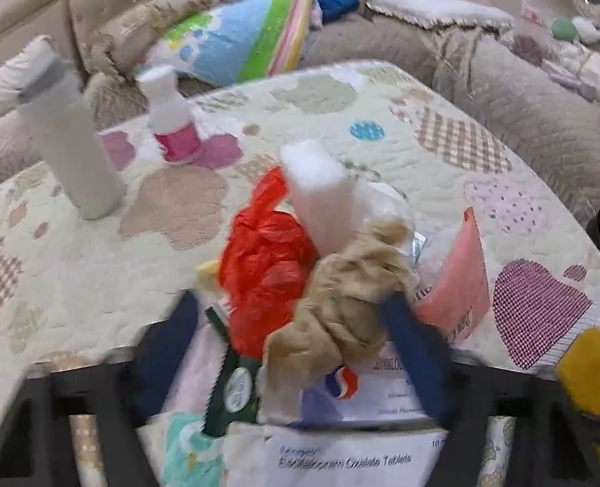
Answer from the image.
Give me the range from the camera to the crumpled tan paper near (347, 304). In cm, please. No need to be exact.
12 centimeters.

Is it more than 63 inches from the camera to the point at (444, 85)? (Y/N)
N.

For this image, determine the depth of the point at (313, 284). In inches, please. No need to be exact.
5 inches.

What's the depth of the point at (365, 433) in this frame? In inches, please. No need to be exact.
5 inches.

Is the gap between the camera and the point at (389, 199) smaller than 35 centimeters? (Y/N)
Y.

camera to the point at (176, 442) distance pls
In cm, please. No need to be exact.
14 centimeters.

